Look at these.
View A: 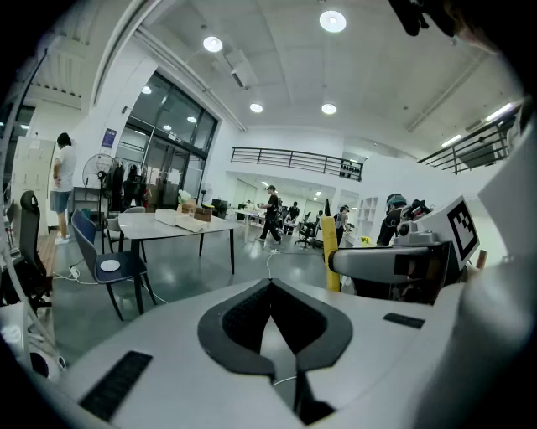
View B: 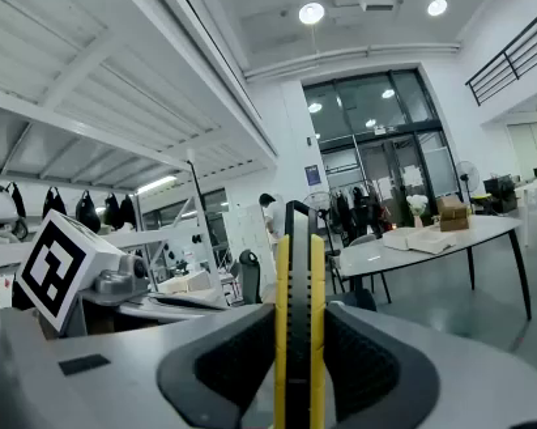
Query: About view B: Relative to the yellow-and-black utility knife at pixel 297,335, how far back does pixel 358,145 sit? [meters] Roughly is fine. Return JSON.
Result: {"estimate_m": 4.2}
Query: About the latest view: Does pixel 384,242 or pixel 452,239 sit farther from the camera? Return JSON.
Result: {"estimate": "pixel 384,242"}
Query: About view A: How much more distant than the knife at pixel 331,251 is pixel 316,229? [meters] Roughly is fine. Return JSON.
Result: {"estimate_m": 3.9}
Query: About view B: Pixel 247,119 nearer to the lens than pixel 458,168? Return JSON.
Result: {"estimate": true}
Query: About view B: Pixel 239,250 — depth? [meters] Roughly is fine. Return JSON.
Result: {"estimate_m": 4.3}
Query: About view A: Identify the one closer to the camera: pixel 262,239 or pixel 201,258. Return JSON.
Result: {"estimate": "pixel 201,258"}
